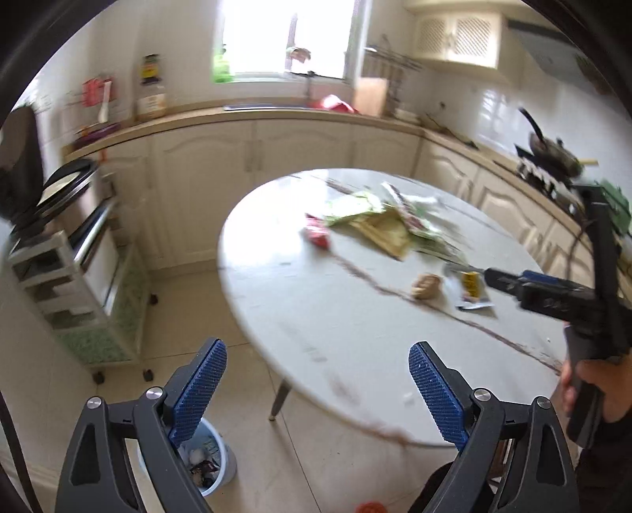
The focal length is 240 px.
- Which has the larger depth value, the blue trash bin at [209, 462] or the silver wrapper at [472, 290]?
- The blue trash bin.
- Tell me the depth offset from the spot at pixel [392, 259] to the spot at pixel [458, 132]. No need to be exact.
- 1139 millimetres.
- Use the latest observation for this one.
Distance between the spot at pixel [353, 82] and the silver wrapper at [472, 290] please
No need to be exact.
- 1713 millimetres.
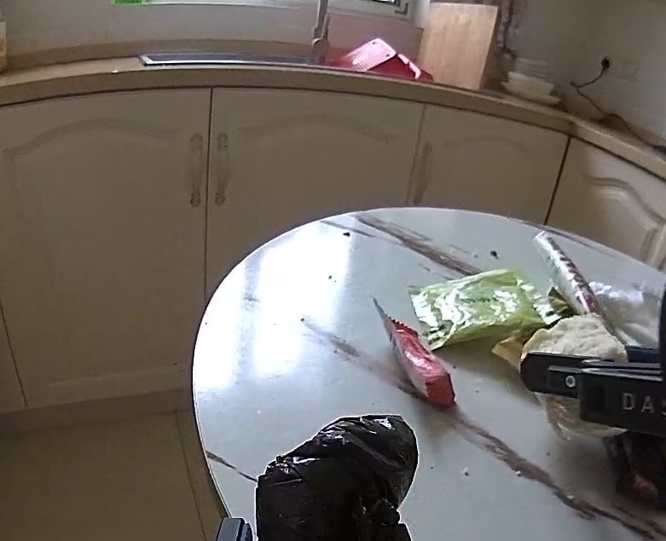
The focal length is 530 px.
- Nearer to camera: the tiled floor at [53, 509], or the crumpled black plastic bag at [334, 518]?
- The crumpled black plastic bag.
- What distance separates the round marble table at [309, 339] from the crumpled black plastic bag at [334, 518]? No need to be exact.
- 221 millimetres.
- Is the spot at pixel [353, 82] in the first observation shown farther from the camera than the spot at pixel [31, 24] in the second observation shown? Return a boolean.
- True
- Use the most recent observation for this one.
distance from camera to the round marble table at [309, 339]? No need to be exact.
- 324 millimetres.
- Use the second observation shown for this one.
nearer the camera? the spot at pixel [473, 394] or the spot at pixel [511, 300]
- The spot at pixel [473, 394].
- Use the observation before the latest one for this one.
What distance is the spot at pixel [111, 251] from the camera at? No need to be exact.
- 677 millimetres.
